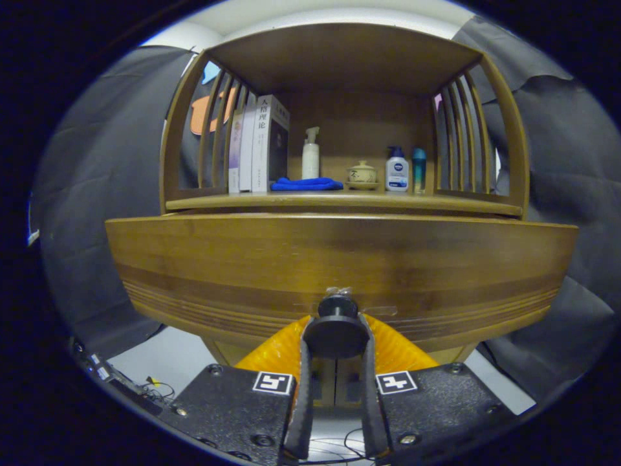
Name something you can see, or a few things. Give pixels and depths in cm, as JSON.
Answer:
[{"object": "white pump bottle", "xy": [310, 153], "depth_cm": 50.8}, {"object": "round dark knob", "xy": [336, 330], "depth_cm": 9.7}, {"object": "small lidded ceramic pot", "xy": [363, 175], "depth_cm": 47.8}, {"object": "folded blue cloth", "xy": [306, 184], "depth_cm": 44.0}]

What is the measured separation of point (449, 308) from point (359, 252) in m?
0.094

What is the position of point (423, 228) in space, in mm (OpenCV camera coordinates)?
(72, -4, 120)

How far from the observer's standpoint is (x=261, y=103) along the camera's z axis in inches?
15.07

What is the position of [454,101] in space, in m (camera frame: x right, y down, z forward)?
(0.321, -0.366, 0.299)

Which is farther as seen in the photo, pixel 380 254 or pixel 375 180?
pixel 375 180

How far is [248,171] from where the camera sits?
431mm

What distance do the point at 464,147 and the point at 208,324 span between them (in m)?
0.559

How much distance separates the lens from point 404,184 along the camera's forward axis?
1.636 ft

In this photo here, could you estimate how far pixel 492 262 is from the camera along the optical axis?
115 millimetres

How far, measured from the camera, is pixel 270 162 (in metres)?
0.439

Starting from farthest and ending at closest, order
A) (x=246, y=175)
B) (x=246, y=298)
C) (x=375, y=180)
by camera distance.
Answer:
(x=375, y=180)
(x=246, y=175)
(x=246, y=298)

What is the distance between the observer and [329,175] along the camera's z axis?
56.0 cm

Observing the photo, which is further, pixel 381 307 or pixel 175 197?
pixel 175 197

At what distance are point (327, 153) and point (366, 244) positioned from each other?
0.494 metres

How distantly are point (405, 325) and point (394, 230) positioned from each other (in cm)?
8.9

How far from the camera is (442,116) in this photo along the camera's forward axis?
39.4 centimetres

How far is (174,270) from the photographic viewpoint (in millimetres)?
155
